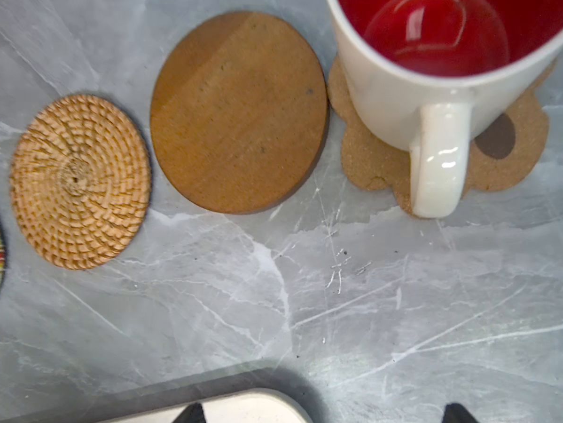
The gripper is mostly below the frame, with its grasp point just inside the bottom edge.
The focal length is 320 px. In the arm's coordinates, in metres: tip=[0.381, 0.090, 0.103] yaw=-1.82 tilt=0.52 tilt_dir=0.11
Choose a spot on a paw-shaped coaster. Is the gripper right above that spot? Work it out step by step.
Paw-shaped coaster: pixel (507, 149)
Spot straight below the gripper: (356, 335)
Gap right in the picture ≈ 0.079 m
Gap up in the picture ≈ 0.094 m
Picture right, in the arm's axes = (cos(yaw), sin(yaw)) = (cos(-1.82), sin(-1.82)) = (-0.247, -0.969)
Picture up, in the arm's axes = (-sin(yaw), cos(yaw)) = (0.969, -0.247)
Move = gap right × picture right + gap up × picture up = 0.079 × (-0.247, -0.969) + 0.094 × (0.969, -0.247) = (0.072, -0.100) m
Target = tip + move = (0.381, 0.090) + (0.072, -0.100) = (0.453, -0.010) m
Distance to move = √(0.072² + (-0.100)²) = 0.123 m
Lined up (within 0.02 m)? 0.123 ≥ 0.02, so no
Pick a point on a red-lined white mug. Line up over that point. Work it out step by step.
Red-lined white mug: pixel (450, 35)
Spot straight below the gripper: (356, 335)
Gap right in the picture ≈ 0.051 m
Gap up in the picture ≈ 0.149 m
Picture right, in the arm's axes = (cos(yaw), sin(yaw)) = (cos(-1.82), sin(-1.82)) = (-0.247, -0.969)
Picture up, in the arm's axes = (-sin(yaw), cos(yaw)) = (0.969, -0.247)
Move = gap right × picture right + gap up × picture up = 0.051 × (-0.247, -0.969) + 0.149 × (0.969, -0.247) = (0.132, -0.086) m
Target = tip + move = (0.381, 0.090) + (0.132, -0.086) = (0.513, 0.004) m
Distance to move = √(0.132² + (-0.086)²) = 0.158 m
Lined up before the move (within 0.02 m)? 0.158 ≥ 0.02, so no
